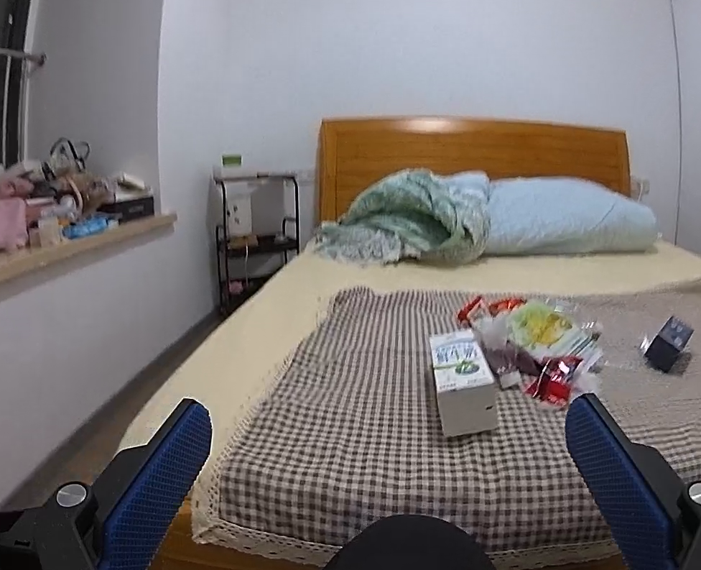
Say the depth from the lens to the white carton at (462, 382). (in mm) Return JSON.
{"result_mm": 512}

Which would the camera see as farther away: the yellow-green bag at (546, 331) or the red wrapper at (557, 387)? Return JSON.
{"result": "yellow-green bag"}

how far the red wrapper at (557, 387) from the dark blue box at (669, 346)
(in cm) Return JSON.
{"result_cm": 28.1}

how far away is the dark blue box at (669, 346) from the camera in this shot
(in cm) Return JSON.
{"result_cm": 63.4}

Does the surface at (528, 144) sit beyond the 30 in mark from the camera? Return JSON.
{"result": true}

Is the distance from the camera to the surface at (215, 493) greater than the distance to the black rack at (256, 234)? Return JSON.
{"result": false}

